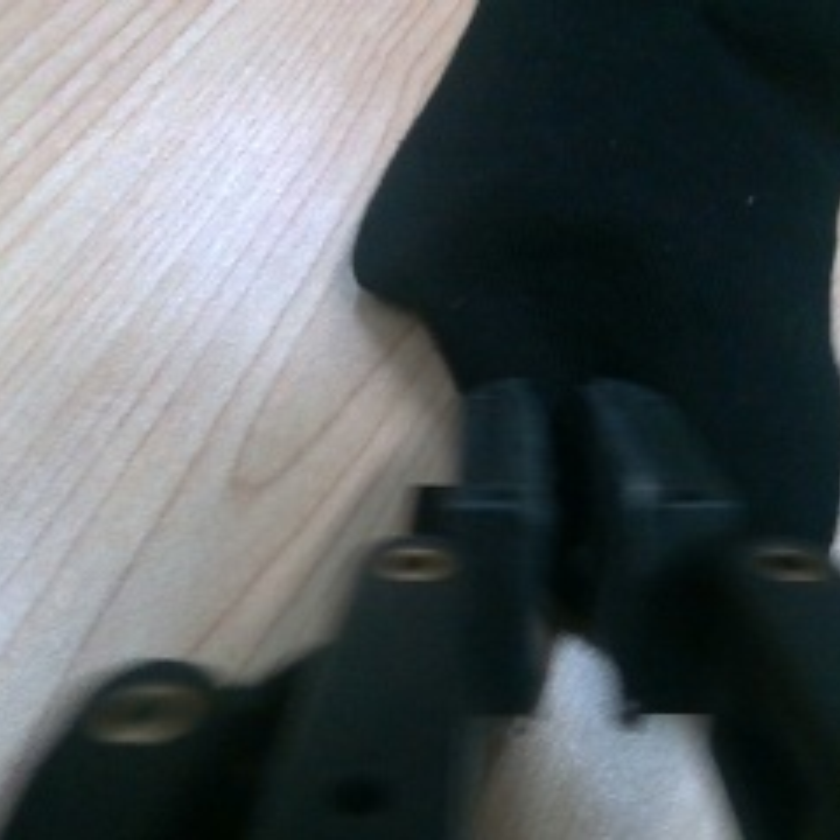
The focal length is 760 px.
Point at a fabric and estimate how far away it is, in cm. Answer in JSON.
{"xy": [596, 236], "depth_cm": 11.4}
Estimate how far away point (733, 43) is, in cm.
14.6
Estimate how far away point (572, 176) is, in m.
0.12
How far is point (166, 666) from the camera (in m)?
0.06
